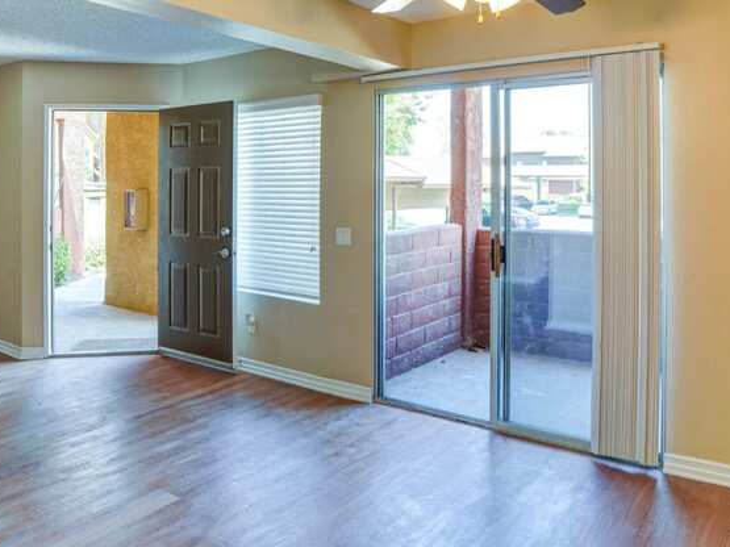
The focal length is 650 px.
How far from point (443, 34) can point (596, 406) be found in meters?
2.27

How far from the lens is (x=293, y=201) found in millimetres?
4689

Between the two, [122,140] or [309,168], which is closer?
[309,168]

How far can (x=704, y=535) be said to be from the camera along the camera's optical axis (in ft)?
8.42

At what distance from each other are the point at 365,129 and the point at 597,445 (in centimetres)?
234

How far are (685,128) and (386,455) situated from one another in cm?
219

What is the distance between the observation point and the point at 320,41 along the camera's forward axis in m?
3.34

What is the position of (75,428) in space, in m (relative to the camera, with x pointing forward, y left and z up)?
(3.83, 1.67, -0.89)

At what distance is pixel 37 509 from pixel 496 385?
2372 mm

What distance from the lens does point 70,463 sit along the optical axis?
3.33 meters

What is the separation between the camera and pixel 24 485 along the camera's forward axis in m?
3.07

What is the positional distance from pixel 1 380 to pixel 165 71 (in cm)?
266

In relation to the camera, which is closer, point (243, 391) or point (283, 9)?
point (283, 9)

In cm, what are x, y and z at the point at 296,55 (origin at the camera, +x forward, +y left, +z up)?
(454, 47, 150)

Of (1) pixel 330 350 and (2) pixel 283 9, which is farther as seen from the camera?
(1) pixel 330 350

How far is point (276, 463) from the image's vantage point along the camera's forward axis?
3.31 metres

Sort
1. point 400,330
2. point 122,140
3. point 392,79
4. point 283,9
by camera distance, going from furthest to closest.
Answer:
1. point 122,140
2. point 400,330
3. point 392,79
4. point 283,9

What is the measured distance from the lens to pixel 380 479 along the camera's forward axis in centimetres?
311

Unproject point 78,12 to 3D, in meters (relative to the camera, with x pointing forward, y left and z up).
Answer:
(3.84, 1.65, 1.51)

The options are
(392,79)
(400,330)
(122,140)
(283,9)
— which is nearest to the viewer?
(283,9)

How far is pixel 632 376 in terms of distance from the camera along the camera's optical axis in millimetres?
3205

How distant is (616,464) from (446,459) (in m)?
0.85

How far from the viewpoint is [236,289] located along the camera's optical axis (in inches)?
196
